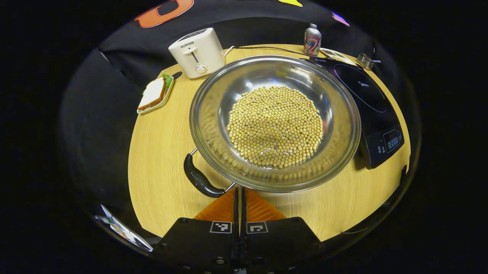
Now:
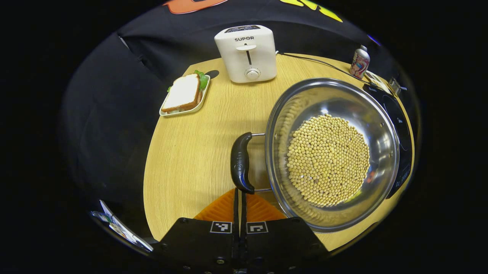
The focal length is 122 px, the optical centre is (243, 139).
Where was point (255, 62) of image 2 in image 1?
[201, 60]
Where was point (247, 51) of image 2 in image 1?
[192, 53]
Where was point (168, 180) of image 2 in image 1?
[145, 162]
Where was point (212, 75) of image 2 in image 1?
[176, 75]
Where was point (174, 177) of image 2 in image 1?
[149, 158]
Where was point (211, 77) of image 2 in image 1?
[175, 77]
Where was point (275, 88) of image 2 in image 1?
hidden
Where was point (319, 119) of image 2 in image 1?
[258, 93]
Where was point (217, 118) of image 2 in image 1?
[177, 107]
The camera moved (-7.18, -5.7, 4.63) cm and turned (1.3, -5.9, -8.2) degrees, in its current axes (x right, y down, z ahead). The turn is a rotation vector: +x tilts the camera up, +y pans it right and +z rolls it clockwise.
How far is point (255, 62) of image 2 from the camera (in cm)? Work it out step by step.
Match in image 1: (201, 60)
Lens distortion: too large to triangulate
Estimated depth ≈ 20.1 cm
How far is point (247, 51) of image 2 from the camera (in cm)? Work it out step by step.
Match in image 1: (192, 53)
Lens distortion: too large to triangulate
Estimated depth ≈ 17.2 cm
